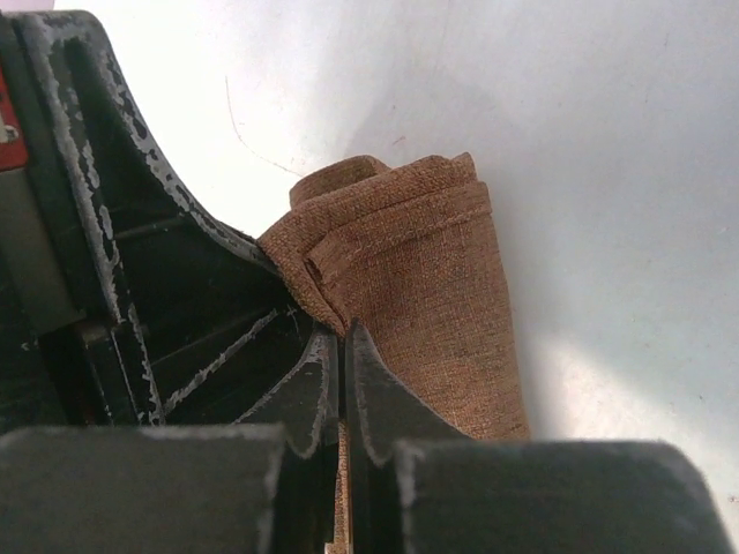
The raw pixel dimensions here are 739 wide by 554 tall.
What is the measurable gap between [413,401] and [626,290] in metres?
0.090

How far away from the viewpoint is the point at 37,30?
0.064 meters

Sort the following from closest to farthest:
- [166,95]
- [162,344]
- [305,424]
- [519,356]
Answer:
[305,424] < [162,344] < [519,356] < [166,95]

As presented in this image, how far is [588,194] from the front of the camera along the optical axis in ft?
0.502

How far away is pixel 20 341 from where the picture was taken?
7.1cm

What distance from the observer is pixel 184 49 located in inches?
10.64

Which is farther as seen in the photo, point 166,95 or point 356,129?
point 166,95

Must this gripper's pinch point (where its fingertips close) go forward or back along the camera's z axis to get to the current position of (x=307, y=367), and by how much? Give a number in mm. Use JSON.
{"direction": "back", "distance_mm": 41}

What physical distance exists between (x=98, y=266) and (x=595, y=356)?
13.7cm

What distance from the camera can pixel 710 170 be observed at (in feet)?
0.444

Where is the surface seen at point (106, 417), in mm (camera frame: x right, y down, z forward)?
(-50, 27, 91)

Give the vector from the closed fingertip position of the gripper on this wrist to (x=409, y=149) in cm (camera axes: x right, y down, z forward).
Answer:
(2.3, -6.5, 4.0)

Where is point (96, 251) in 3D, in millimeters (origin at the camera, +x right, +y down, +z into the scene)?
(-45, -4, 80)

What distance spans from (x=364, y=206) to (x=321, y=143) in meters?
0.092

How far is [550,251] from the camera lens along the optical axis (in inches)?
6.31

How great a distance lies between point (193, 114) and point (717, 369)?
10.12 inches

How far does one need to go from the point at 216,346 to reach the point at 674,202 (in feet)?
0.424

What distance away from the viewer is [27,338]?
0.072m

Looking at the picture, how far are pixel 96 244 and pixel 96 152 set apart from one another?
1.5 cm

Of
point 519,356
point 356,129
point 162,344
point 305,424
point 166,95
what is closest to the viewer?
point 305,424

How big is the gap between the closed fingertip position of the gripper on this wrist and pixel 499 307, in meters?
0.047

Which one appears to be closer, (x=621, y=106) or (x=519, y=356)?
(x=621, y=106)

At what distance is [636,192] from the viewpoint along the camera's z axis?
14.5 cm

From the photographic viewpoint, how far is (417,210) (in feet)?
0.459

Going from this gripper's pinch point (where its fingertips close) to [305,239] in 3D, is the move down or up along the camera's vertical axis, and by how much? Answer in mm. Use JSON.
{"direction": "up", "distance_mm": 27}

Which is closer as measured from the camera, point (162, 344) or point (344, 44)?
point (162, 344)

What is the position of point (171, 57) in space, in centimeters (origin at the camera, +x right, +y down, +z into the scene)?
(-11.3, -12.6, 27.8)
